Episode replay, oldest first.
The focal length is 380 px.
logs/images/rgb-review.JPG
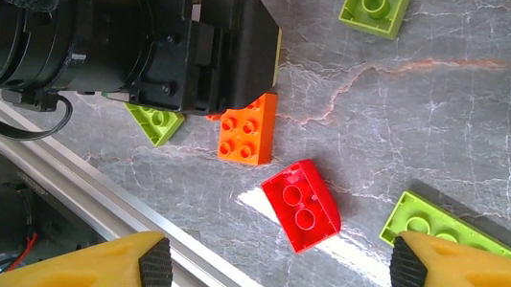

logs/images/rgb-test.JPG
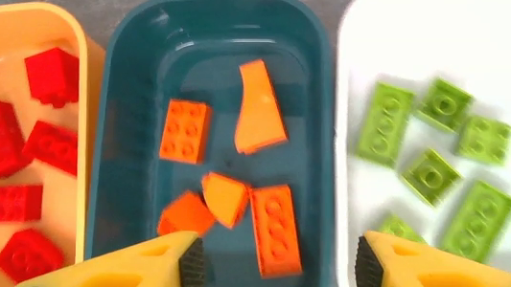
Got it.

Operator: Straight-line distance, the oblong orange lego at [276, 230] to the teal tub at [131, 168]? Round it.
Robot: It's about 12cm.
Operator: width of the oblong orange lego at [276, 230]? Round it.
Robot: Roughly 3cm.
